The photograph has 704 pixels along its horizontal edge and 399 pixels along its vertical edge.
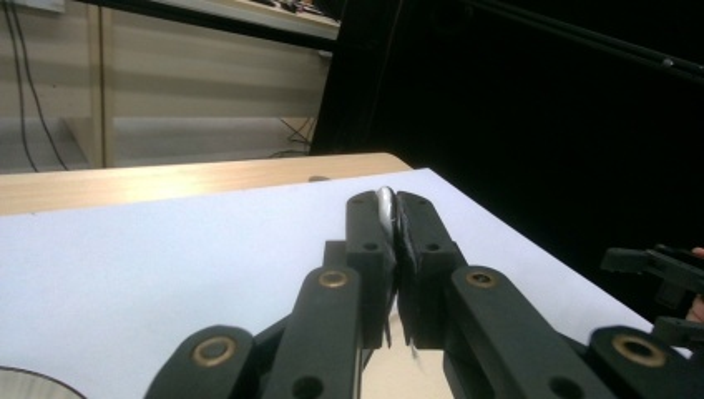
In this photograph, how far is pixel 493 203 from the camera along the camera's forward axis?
1.227m

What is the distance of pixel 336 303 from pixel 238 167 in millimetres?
498

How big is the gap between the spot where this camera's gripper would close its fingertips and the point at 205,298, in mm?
243

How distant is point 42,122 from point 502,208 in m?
1.528

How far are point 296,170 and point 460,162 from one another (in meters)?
0.894

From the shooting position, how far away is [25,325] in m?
0.241

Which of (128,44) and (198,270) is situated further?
(128,44)

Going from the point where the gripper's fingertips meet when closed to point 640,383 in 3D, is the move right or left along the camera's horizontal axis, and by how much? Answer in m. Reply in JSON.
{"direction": "right", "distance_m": 0.031}

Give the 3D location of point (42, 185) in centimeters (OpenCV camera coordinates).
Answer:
(-32.8, -1.5, 37.8)

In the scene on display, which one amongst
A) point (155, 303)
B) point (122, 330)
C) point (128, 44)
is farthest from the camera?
point (128, 44)

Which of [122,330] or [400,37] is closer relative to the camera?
[122,330]

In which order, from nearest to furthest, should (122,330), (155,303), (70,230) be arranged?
(122,330) < (155,303) < (70,230)

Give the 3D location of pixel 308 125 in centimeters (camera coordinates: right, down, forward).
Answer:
(-26.4, -44.1, 214.2)

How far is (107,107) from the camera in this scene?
126.8 cm

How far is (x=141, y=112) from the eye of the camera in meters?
1.356

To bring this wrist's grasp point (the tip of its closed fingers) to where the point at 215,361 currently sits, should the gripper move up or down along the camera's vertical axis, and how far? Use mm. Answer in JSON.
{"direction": "down", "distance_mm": 17}

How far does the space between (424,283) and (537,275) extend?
504 mm

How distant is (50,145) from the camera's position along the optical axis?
3.985 ft

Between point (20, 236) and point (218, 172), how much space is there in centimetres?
23.7

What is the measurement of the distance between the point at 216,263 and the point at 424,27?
1363 mm

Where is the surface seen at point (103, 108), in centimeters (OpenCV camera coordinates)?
(-87.1, -31.8, 125.2)

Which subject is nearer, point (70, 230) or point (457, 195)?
point (70, 230)

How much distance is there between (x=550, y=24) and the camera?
1.041 meters

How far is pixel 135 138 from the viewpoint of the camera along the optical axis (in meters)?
1.538

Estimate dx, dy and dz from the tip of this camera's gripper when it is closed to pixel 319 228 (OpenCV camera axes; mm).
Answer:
(-49, 27, 322)

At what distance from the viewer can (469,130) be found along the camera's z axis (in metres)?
1.285

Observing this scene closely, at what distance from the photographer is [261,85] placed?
160.2 cm
